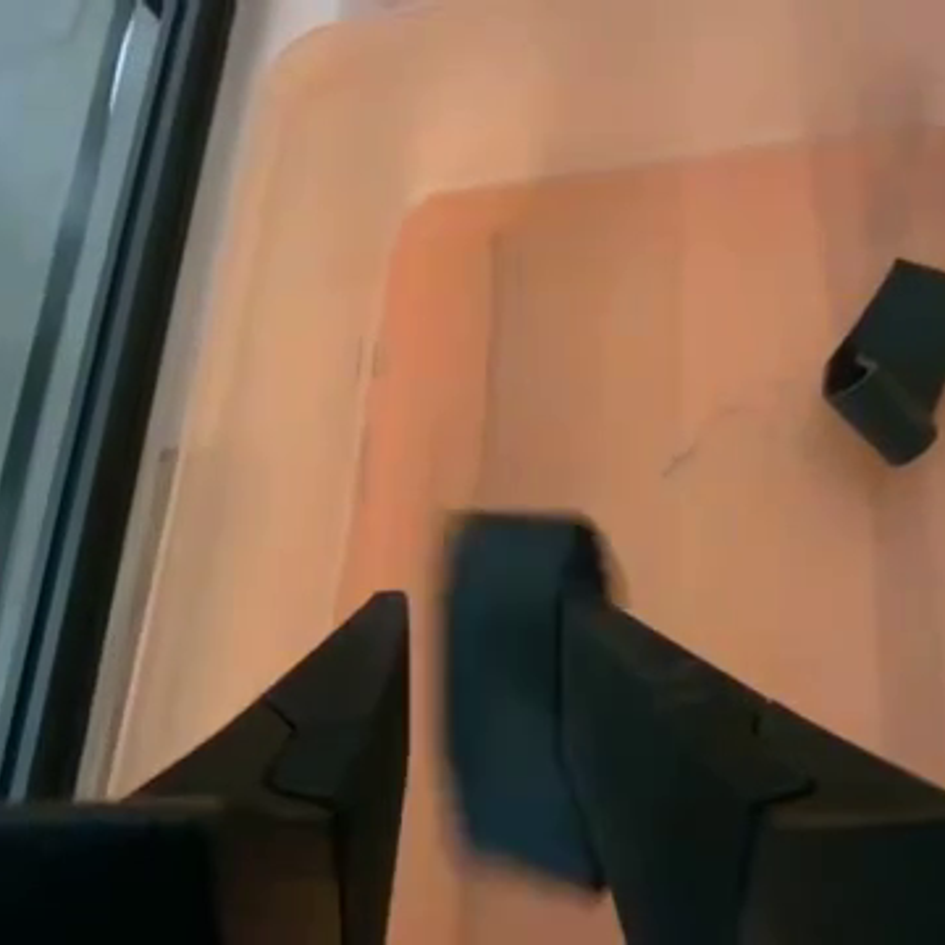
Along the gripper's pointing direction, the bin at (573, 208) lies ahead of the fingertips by 17.0 cm.
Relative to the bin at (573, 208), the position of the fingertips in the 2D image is lower.
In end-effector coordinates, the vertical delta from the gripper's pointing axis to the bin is 4.5 cm up.
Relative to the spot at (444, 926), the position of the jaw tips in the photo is higher.
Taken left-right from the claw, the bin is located 3.8 cm right.
